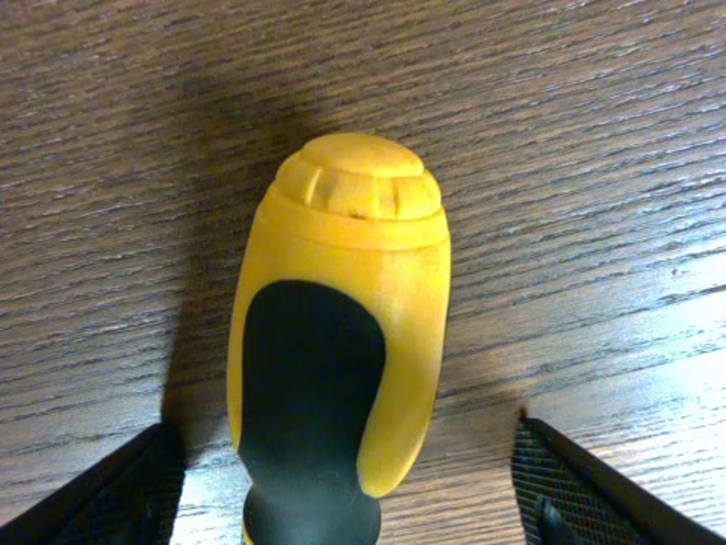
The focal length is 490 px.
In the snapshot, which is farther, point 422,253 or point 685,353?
point 685,353

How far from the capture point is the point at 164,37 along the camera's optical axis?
0.074 metres

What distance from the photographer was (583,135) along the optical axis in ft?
0.262

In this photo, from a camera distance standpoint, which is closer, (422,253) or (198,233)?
(422,253)

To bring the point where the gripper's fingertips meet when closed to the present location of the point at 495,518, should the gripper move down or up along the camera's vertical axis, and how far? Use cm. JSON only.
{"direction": "down", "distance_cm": 1.8}

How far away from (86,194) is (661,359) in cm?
10.7

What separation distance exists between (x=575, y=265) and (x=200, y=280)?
0.217ft

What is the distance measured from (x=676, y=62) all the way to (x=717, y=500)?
0.289 feet

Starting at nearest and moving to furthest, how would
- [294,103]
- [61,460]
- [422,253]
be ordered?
[422,253]
[294,103]
[61,460]

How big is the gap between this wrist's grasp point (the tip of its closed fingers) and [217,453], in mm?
26

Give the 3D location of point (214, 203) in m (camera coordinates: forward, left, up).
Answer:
(0.082, 0.025, 0.012)

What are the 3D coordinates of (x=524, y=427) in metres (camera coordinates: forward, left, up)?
(0.091, -0.029, -0.028)

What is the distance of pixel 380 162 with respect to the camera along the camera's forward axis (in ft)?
0.185

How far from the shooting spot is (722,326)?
0.091 meters

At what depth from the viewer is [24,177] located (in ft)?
0.263

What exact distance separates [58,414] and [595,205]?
0.352 ft

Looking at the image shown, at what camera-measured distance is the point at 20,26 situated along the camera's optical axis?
7.3 centimetres

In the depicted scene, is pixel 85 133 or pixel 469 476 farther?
pixel 469 476

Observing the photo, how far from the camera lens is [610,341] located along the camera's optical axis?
9.1 centimetres

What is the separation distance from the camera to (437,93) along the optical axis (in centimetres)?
7.8

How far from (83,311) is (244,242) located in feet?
0.108

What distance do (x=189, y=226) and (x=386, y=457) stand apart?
0.163 ft

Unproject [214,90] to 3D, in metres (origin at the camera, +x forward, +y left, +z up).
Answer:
(0.077, 0.024, 0.029)

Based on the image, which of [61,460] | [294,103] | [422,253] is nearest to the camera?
[422,253]

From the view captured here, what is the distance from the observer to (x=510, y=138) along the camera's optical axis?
0.080m

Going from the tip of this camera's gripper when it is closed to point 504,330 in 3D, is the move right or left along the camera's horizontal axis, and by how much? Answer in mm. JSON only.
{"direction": "right", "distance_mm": 29}

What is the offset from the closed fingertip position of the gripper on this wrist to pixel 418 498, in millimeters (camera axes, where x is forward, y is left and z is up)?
(7, -15, -13)
